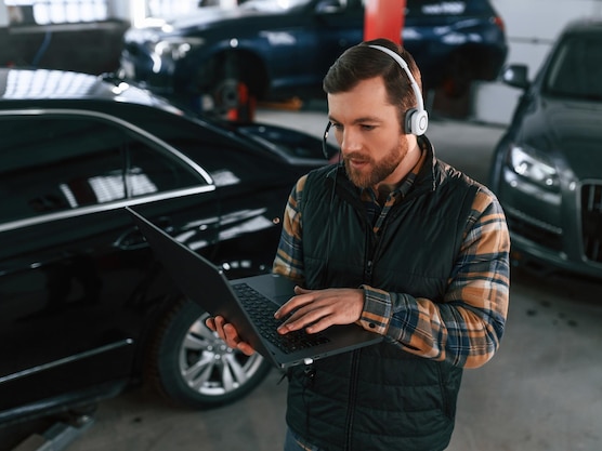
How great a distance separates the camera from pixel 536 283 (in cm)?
446

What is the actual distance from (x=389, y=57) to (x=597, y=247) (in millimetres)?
2865

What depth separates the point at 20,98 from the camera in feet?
8.06

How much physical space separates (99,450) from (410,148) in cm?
197

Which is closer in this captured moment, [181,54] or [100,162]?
[100,162]

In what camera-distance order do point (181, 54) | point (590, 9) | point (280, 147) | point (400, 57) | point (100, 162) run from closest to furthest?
point (400, 57) → point (100, 162) → point (280, 147) → point (181, 54) → point (590, 9)

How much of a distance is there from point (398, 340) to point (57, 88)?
1899 mm

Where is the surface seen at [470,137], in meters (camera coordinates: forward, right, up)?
(8.46, 2.12, 1.10)

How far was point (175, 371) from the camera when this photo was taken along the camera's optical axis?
9.25ft

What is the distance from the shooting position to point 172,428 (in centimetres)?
289

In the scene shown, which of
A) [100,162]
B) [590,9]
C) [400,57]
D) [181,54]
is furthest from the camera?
[590,9]

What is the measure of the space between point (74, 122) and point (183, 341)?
3.20 feet

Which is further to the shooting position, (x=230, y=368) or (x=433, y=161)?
(x=230, y=368)

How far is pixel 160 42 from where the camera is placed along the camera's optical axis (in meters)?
6.64

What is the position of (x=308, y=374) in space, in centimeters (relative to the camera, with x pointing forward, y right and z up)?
(156, 2, -34)

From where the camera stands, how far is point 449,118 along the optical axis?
9603 millimetres

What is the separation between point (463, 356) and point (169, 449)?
1776 millimetres

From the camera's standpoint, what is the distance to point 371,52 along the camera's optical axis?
1.36 m

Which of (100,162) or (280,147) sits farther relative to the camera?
(280,147)

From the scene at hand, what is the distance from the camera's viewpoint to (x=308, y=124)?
8656 millimetres

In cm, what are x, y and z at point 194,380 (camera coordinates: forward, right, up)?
(290, -46, -66)

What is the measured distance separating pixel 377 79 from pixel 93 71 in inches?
375

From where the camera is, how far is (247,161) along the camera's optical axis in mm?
2901
